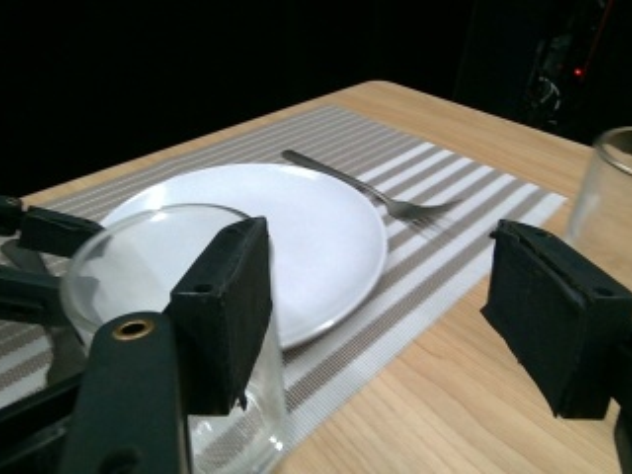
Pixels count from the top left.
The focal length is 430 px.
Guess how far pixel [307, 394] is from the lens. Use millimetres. 219 millimetres
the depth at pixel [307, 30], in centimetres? 131.1 centimetres
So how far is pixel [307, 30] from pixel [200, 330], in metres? 1.395 metres
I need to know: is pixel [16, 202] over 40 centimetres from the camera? no
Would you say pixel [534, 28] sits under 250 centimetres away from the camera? yes
